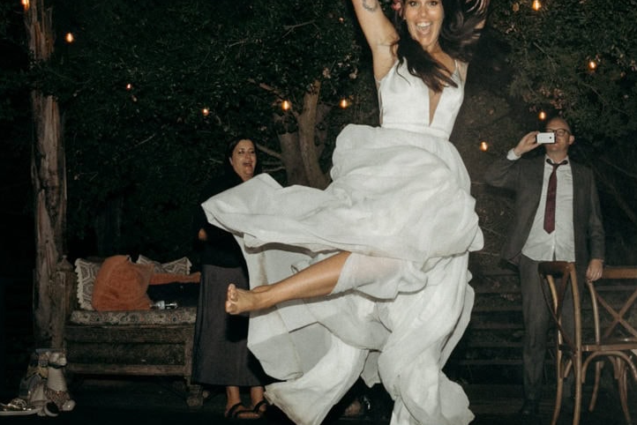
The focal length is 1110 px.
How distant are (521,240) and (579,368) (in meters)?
0.99

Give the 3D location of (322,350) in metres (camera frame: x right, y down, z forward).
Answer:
(0.02, 0.64, 5.15)

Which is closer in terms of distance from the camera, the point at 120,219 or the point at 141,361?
the point at 141,361

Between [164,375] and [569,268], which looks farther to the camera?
[164,375]

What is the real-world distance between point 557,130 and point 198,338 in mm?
3152

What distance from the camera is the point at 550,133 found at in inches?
262

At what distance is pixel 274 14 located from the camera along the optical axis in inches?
340

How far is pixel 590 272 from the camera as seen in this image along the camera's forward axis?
7056 mm

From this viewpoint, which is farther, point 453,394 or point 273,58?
point 273,58

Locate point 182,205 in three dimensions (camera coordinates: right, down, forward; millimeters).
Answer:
(-1802, -92, 14945)

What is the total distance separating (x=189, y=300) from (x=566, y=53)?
4233 millimetres

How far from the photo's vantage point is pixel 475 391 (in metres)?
10.2

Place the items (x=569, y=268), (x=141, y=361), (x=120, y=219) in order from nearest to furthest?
(x=569, y=268), (x=141, y=361), (x=120, y=219)

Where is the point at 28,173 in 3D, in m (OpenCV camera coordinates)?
(-5.16, -0.69, 20.28)

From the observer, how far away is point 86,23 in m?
11.6

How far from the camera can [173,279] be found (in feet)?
35.6

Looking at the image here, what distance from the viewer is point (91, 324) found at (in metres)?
9.84

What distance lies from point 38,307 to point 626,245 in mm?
17272

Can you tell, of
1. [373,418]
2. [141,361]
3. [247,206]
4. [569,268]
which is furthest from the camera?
[141,361]

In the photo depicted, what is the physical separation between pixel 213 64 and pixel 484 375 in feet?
17.5

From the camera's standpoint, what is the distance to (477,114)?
13.8 meters

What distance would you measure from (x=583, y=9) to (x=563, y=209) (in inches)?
123

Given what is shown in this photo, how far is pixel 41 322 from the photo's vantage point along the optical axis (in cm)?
939
